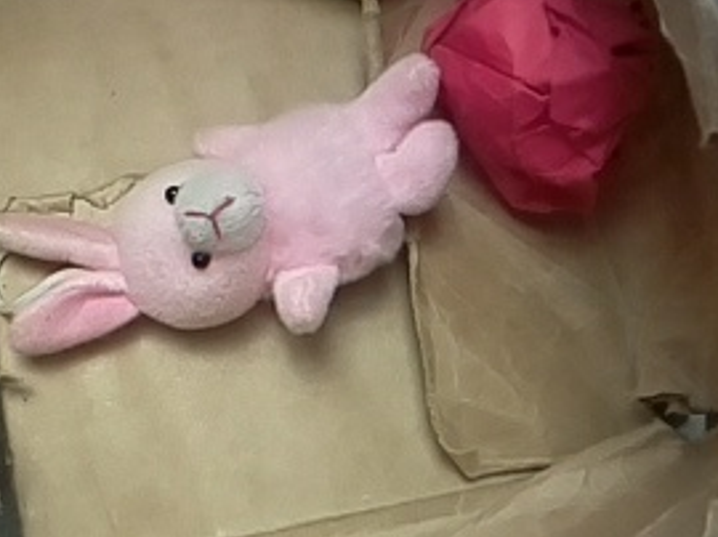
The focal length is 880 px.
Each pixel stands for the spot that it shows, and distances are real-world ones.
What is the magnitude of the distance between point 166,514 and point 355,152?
9.2cm

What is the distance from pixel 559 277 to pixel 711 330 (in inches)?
1.44

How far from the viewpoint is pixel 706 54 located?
15.1cm

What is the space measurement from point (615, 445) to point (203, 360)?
9.9cm

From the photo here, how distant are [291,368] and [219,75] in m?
0.080

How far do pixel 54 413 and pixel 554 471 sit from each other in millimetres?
119

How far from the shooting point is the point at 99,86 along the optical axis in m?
0.229

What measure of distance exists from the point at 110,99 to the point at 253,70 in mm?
38

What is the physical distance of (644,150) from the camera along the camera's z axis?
218 mm

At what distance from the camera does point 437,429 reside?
0.701ft

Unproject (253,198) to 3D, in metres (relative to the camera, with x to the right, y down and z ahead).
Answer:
(-0.021, -0.015, 0.189)

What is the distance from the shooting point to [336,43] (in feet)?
0.807

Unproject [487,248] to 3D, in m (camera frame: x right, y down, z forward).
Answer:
(0.031, -0.005, 0.229)

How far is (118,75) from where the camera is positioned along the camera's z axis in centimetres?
23.1

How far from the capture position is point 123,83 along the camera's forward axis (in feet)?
0.758

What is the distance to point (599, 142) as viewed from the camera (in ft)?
0.677

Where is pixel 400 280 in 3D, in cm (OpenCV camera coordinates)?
(1.0, 0.3, 22.5)

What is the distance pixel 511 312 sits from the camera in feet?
0.742
